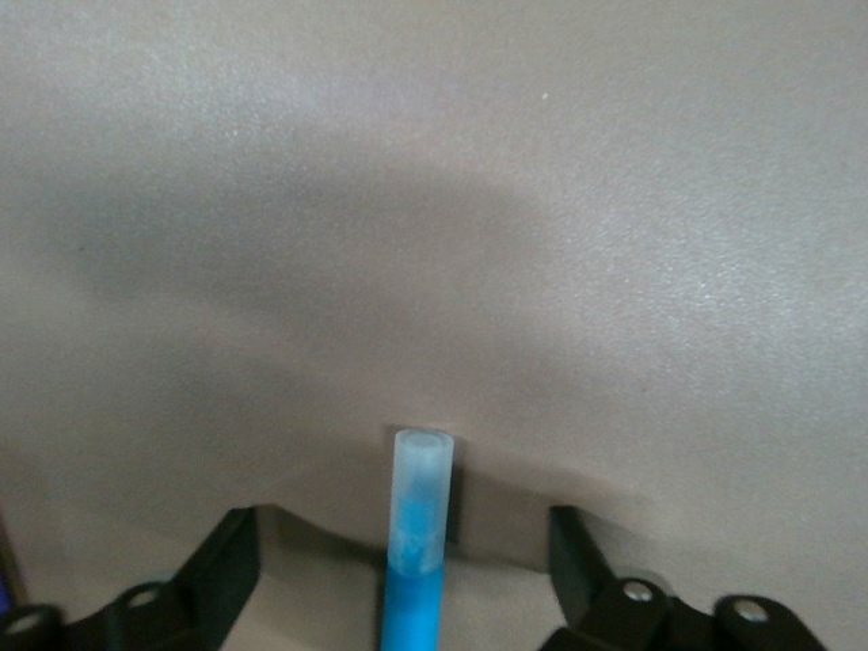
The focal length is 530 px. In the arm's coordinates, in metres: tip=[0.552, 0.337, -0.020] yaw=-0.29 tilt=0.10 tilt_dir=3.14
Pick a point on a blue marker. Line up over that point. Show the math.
Blue marker: pixel (414, 544)
Spot straight below the gripper: (402, 518)
Offset right in the picture ≈ 0.008 m
Offset up in the picture ≈ 0.009 m (measured parallel to the ground, though from here the point appears below the landing spot)
Picture right, in the arm's axes = (cos(yaw), sin(yaw)) = (cos(-0.29), sin(-0.29)) = (0.958, -0.286)
Picture up, in the arm's axes = (-sin(yaw), cos(yaw)) = (0.286, 0.958)
Move = offset right × picture right + offset up × picture up = 0.008 × (0.958, -0.286) + 0.009 × (0.286, 0.958) = (0.010, 0.006) m
Target = tip + move = (0.552, 0.337) + (0.010, 0.006) = (0.562, 0.343) m
Distance to move = √(0.010² + 0.006²) = 0.012 m
Lined up already (within 0.02 m)? 0.012 < 0.02, so yes
